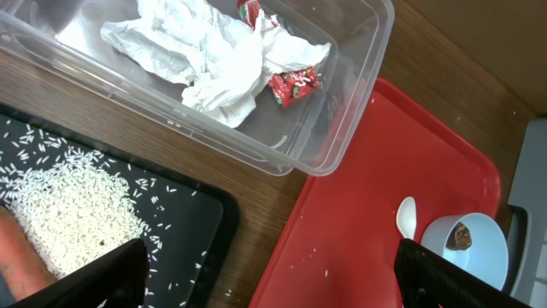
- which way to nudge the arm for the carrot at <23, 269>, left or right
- I'd say left.
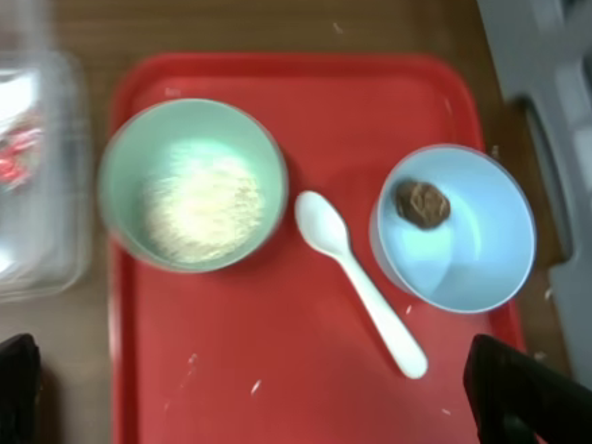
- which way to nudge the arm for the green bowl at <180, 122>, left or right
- I'd say left.
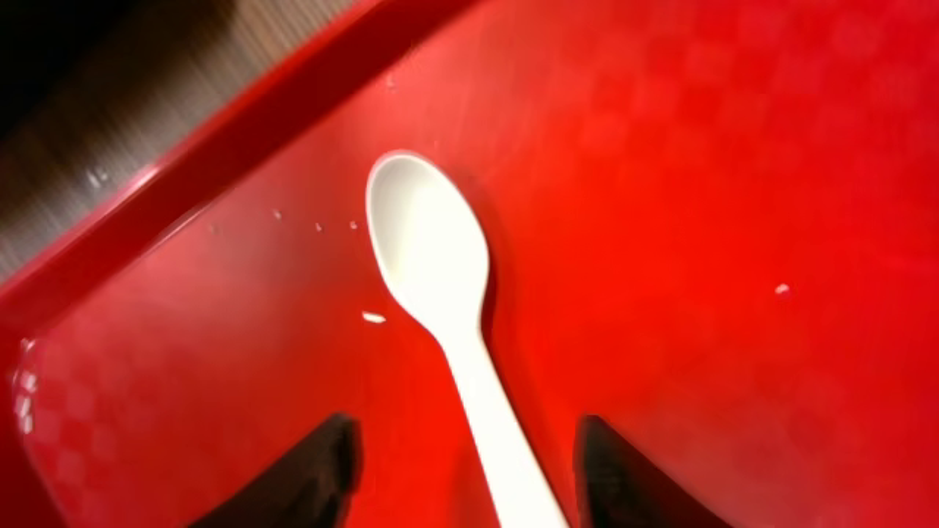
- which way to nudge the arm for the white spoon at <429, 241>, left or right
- I'd say left.
